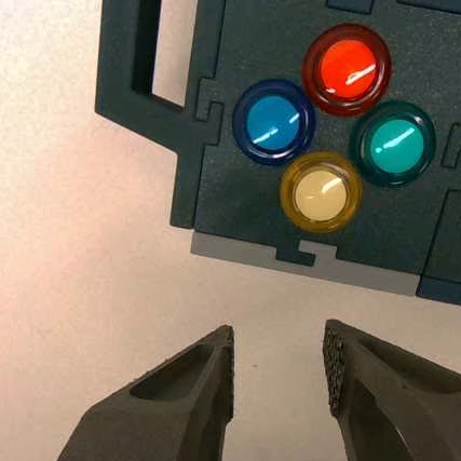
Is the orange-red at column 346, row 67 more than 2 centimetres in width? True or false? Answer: true
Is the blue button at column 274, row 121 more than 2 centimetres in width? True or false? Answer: true
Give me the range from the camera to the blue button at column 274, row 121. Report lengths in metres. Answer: 0.17
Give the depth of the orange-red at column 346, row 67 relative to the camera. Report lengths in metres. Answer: 0.17
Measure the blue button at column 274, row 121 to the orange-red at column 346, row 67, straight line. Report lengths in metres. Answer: 0.03
